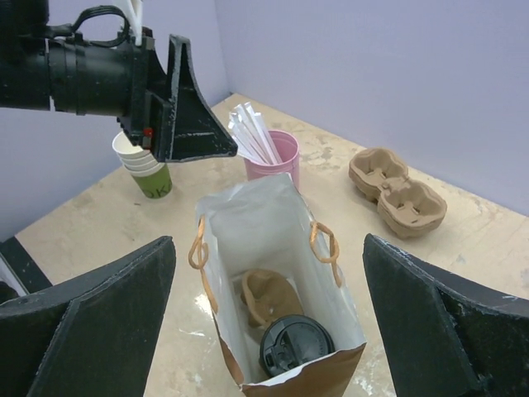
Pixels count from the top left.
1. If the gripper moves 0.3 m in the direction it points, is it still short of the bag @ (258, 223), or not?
no
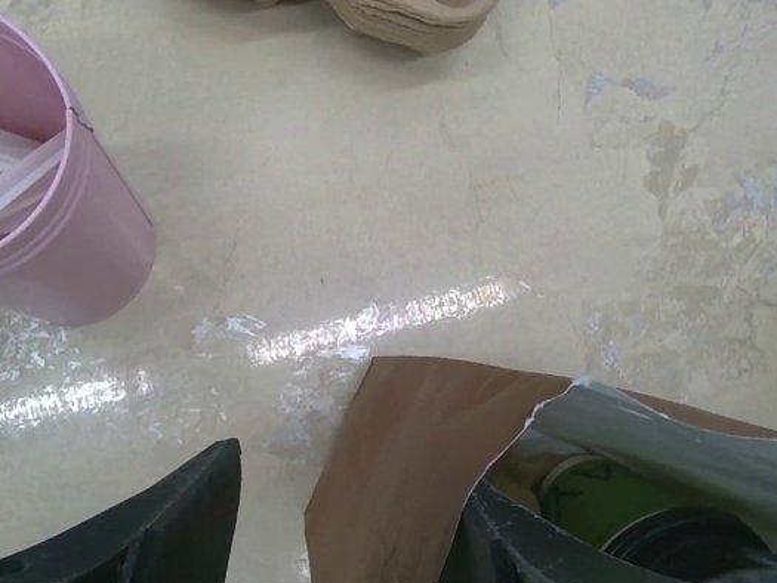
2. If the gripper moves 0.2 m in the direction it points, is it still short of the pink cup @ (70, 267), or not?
no
